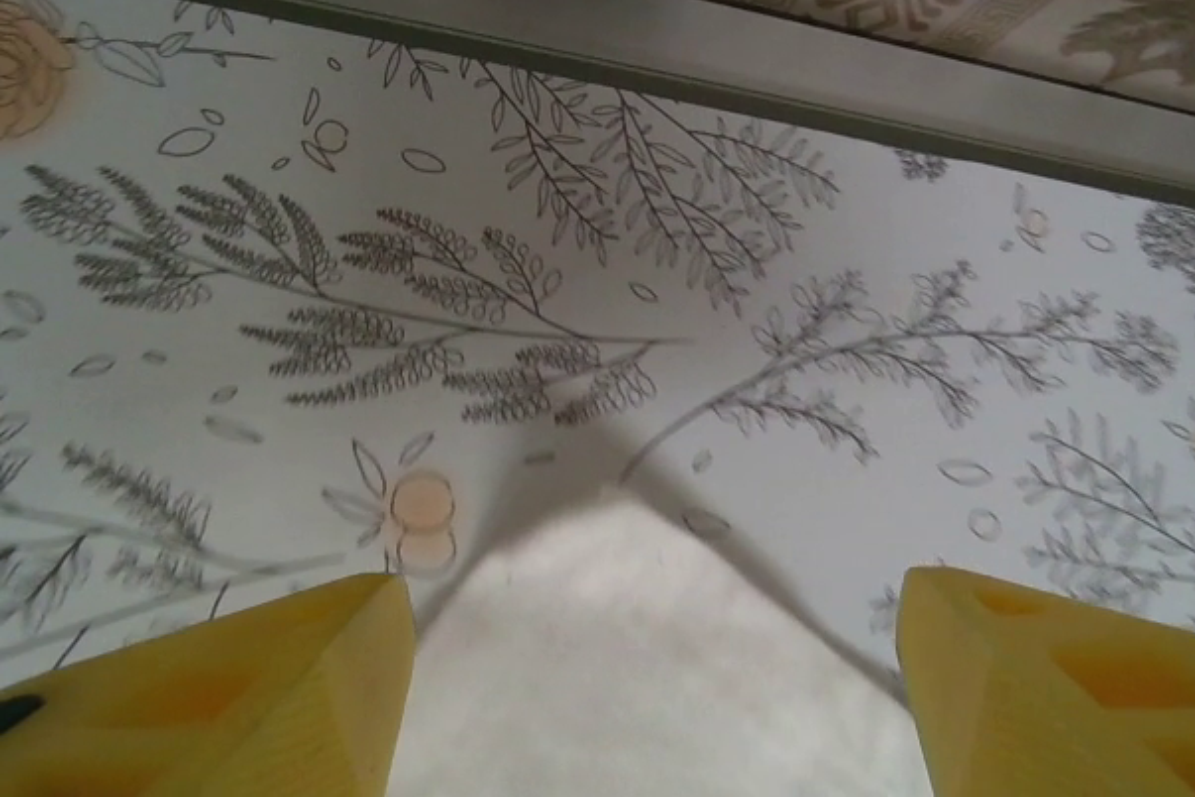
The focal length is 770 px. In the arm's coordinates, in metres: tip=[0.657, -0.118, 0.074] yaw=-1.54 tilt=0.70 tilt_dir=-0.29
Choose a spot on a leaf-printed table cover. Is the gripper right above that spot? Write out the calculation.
Leaf-printed table cover: pixel (349, 300)
Where the gripper would land: (589, 568)
Offset right in the image ≈ -0.043 m
Offset up in the image ≈ 0.047 m
Image right, in the arm's axes = (cos(yaw), sin(yaw)) = (cos(-1.54), sin(-1.54)) = (0.031, -1.000)
Image up, in the arm's axes = (-sin(yaw), cos(yaw)) = (1.000, 0.031)
Move = offset right × image right + offset up × image up = -0.043 × (0.031, -1.000) + 0.047 × (1.000, 0.031) = (0.046, 0.044) m
New position = tip + move = (0.657, -0.118) + (0.046, 0.044) = (0.703, -0.074) m
Length of the move = √(0.046² + 0.044²) = 0.064 m
Lined up (within 0.02 m)? 0.064 ≥ 0.02, so no
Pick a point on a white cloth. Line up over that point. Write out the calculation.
White cloth: pixel (601, 659)
Where the gripper would land: (589, 568)
Offset right in the image ≈ 0.003 m
Offset up in the image ≈ -0.015 m
Image right, in the arm's axes = (cos(yaw), sin(yaw)) = (cos(-1.54), sin(-1.54)) = (0.031, -1.000)
Image up, in the arm's axes = (-sin(yaw), cos(yaw)) = (1.000, 0.031)
Move = offset right × image right + offset up × image up = 0.003 × (0.031, -1.000) + (-0.015) × (1.000, 0.031) = (-0.015, -0.003) m
New position = tip + move = (0.657, -0.118) + (-0.015, -0.003) = (0.642, -0.121) m
Length of the move = √((-0.015)² + (-0.003)²) = 0.015 m
Already lined up (within 0.02 m)? 0.015 < 0.02, so yes
